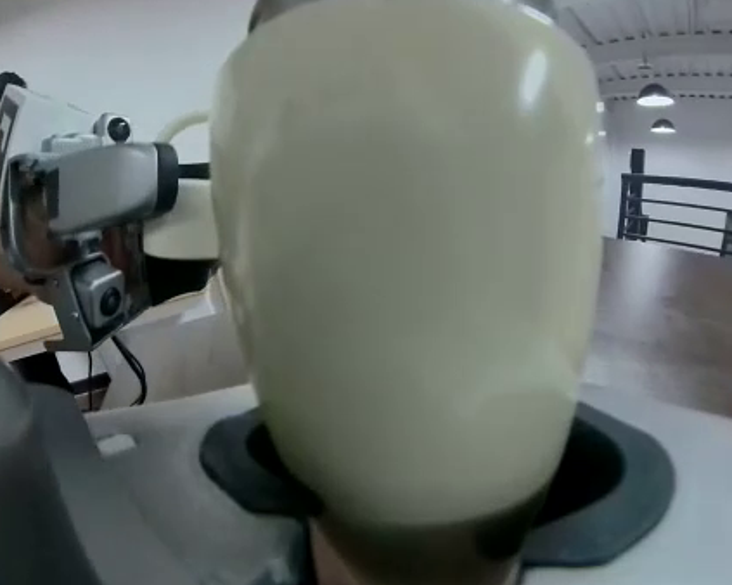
Operator: distance from camera to pixel (660, 364) in centimetres? Digits only.
Robot: 18.2
Operator: I want to know how far pixel (610, 312) is from the camera. Use centimetres. Digits only.
Robot: 29.3
Operator: Estimate depth: pixel (615, 336). Use centimetres. Digits only.
Robot: 24.9
Operator: Taking 49 centimeters as the threshold, is pixel (203, 355) beyond it from the camera? True or false?
Robot: false
Operator: From the camera, how far is pixel (629, 90) in centimetres? Digits only.
Robot: 232.7
Operator: is pixel (604, 32) further away than 80 centimeters from cam
True or false?
Robot: true
Operator: the depth at pixel (606, 302) in centimetres? Digits only.
Robot: 31.7
